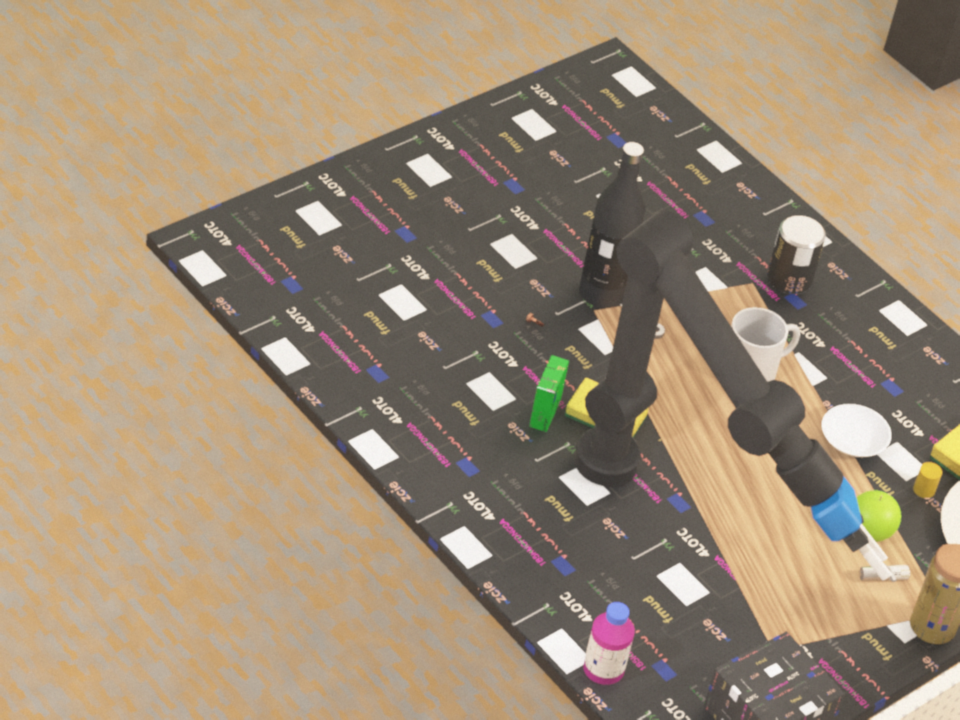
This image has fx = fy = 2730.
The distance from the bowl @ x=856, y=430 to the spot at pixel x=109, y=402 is 1.6 metres.
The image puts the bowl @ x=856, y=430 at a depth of 4.2 metres.
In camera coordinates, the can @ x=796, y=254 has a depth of 4.3 metres.
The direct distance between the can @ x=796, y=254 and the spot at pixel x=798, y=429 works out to 0.7 metres.
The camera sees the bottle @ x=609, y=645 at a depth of 3.7 metres.
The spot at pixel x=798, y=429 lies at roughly 3.7 metres from the camera.
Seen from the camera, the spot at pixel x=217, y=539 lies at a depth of 4.9 metres.
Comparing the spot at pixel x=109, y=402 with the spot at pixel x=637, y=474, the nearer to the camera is the spot at pixel x=637, y=474.
